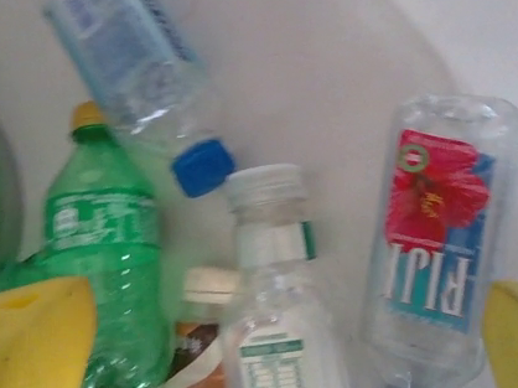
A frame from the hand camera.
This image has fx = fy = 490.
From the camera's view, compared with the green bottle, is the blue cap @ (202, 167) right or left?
right

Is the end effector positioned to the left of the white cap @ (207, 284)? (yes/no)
no

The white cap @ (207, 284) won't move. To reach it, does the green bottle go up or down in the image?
down

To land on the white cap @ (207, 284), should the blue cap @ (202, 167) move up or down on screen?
down

